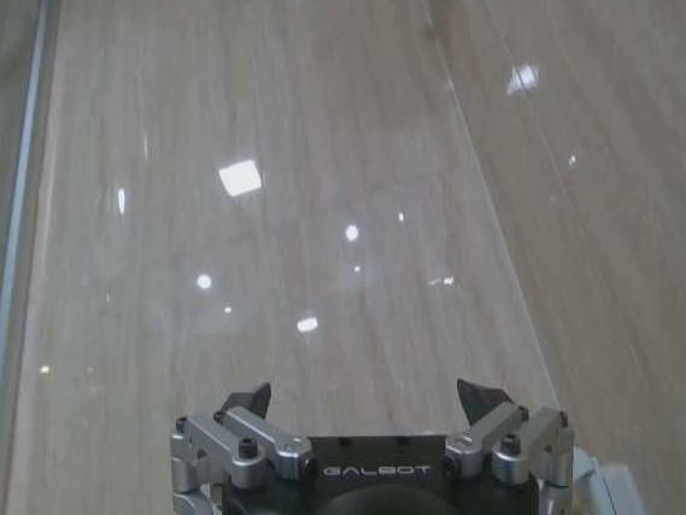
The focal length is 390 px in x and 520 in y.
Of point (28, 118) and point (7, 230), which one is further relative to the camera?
point (28, 118)

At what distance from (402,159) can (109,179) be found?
2.399 ft

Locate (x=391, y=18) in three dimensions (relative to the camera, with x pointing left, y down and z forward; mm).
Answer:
(-128, -467, 1040)

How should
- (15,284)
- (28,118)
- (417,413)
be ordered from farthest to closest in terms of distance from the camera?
1. (28,118)
2. (15,284)
3. (417,413)

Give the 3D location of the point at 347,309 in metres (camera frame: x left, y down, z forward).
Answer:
(-0.011, 0.076, 0.773)

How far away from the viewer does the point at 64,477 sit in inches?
29.18

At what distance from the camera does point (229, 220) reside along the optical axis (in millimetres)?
906

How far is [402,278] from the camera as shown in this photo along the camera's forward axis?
779 mm

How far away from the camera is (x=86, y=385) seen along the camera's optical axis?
810mm

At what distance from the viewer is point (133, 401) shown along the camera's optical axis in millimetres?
777

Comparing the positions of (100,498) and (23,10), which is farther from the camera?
(23,10)

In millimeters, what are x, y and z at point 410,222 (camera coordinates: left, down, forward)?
(-143, -55, 825)

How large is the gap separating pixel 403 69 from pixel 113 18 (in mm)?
897

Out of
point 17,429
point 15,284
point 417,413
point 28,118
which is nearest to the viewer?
point 417,413

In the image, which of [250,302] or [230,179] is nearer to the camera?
[250,302]

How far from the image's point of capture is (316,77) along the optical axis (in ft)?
3.325

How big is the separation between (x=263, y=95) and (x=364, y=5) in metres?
0.331

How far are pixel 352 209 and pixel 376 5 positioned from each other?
47.5cm

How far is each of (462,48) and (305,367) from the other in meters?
0.582

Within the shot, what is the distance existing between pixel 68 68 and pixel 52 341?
2.134 feet

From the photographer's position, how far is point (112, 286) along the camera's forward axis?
894mm

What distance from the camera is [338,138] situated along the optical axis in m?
0.939

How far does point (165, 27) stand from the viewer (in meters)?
1.168
